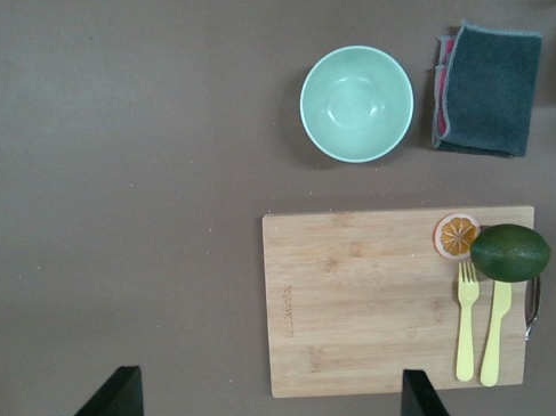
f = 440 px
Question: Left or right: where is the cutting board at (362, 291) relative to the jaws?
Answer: right

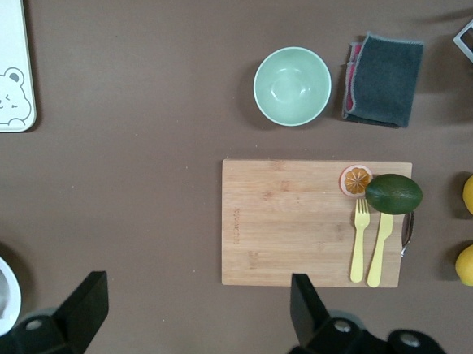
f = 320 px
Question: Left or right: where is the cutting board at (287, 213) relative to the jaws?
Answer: right

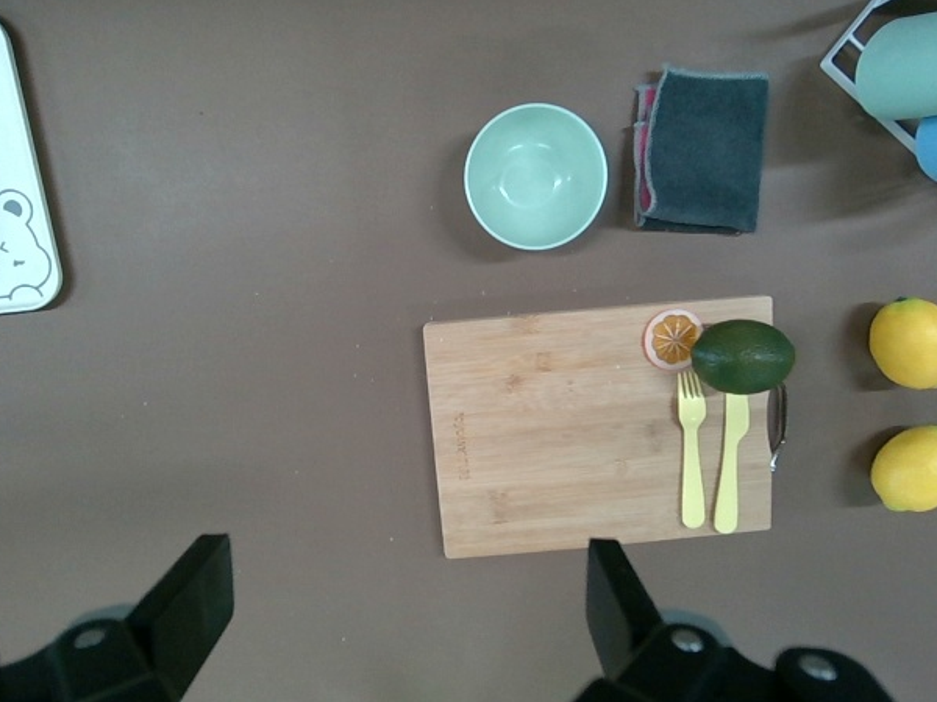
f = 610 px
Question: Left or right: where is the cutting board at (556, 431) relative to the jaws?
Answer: right

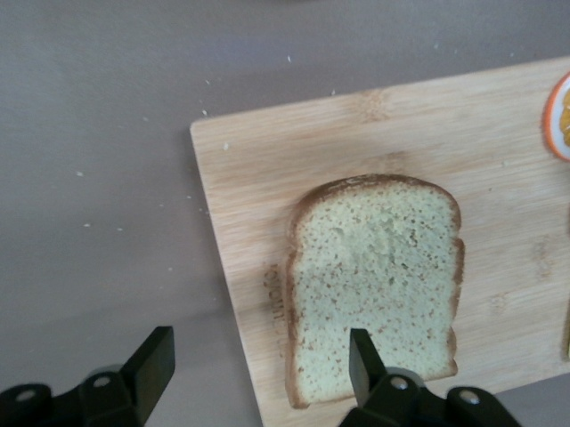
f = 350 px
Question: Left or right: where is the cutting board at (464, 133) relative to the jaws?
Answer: right

